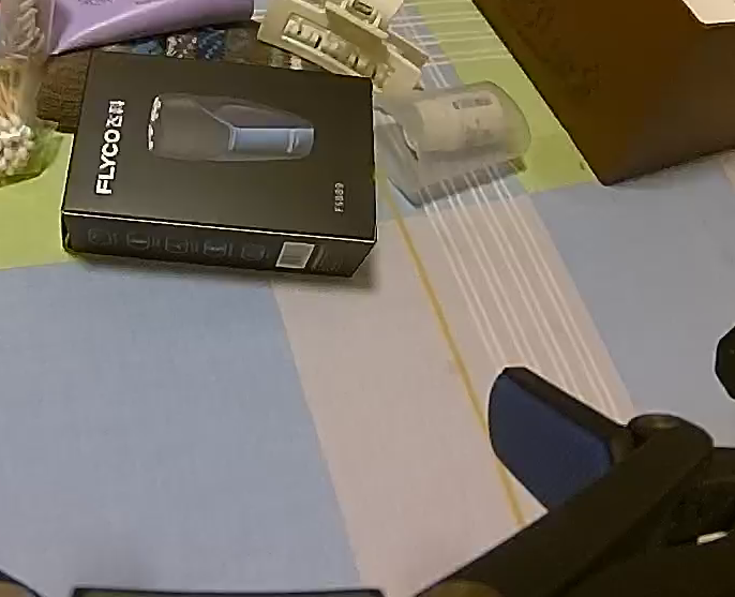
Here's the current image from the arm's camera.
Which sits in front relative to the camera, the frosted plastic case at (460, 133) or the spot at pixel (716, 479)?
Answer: spot at pixel (716, 479)
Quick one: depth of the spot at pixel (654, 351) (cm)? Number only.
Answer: 37.1
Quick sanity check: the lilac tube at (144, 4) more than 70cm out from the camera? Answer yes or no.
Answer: no
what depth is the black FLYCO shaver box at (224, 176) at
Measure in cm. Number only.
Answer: 30.8
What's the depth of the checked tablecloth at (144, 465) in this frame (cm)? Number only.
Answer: 28.9
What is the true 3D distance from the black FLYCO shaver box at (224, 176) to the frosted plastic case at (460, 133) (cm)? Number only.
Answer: 12.9
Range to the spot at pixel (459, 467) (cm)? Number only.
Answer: 31.9
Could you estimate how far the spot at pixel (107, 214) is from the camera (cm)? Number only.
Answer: 29.3
